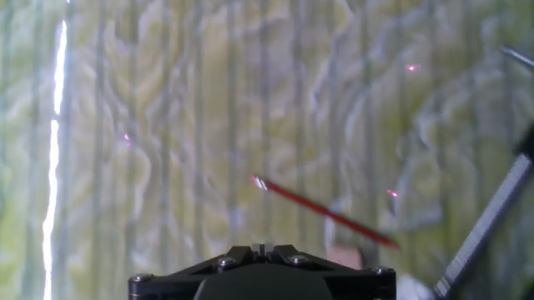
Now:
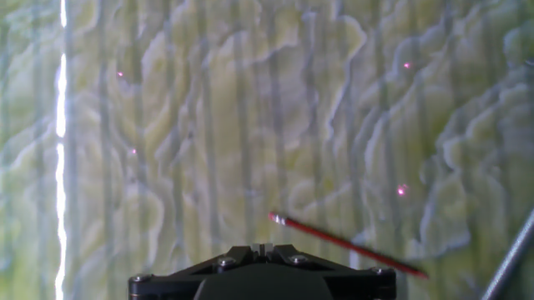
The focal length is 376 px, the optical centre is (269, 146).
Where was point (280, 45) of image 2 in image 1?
[271, 17]
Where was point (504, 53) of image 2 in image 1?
[484, 40]
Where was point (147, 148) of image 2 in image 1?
[138, 106]
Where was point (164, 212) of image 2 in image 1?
[151, 168]
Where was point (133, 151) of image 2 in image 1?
[125, 108]
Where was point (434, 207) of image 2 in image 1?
[407, 180]
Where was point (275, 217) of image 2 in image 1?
[257, 181]
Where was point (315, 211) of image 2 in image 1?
[296, 178]
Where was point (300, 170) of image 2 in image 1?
[283, 138]
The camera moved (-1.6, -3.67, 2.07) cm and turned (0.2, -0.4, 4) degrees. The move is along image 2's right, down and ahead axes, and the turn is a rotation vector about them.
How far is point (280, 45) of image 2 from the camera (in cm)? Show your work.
In image 1: (271, 17)
Lens distortion: small
Without the rotation = (271, 17) rotated by (-0.2, 0.4, -4) degrees = (265, 19)
Parallax in y = 19 - 45 = -26 px
Pixels from centre = 19 - 146 = -127 px
Depth = (focal length * move down - pixels from centre * move ahead) / parallax = (376 * (-3.67) - (-127) * 2.07) / (-26) = (-1379.92 - (-262.89)) / (-26) = -1117.03 / (-26) = 43.0 cm
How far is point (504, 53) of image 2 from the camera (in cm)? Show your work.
In image 1: (484, 40)
Lens distortion: small
Without the rotation = (484, 40) rotated by (-0.2, 0.4, -4) degrees = (479, 26)
Parallax in y = 26 - 53 = -27 px
Pixels from centre = 26 - 146 = -120 px
Depth = (focal length * move down - pixels from centre * move ahead) / parallax = (376 * (-3.67) - (-120) * 2.07) / (-27) = (-1379.92 - (-248.4)) / (-27) = -1131.52 / (-27) = 41.9 cm
